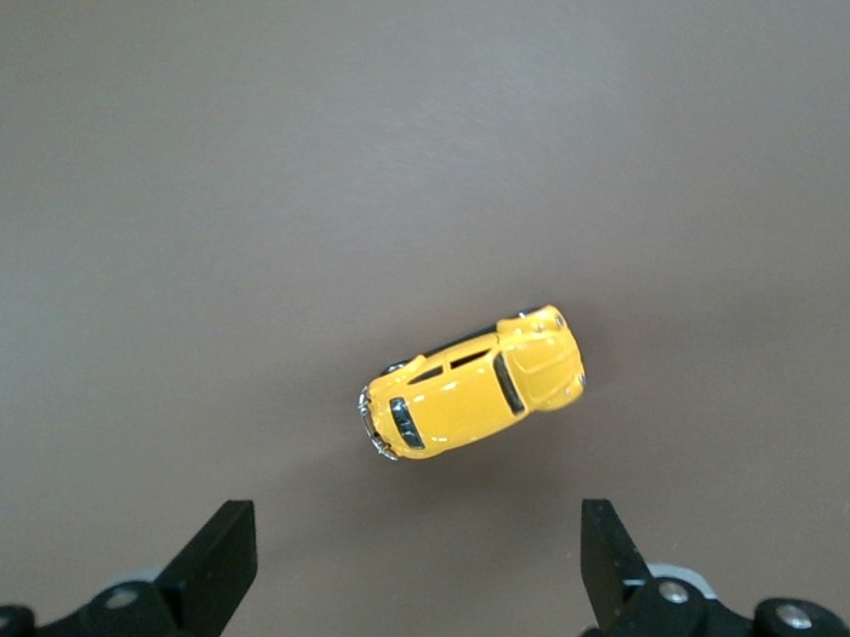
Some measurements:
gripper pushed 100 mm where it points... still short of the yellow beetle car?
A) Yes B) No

B

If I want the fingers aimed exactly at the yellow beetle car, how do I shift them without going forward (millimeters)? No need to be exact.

Right: 15 mm, then up: 15 mm.

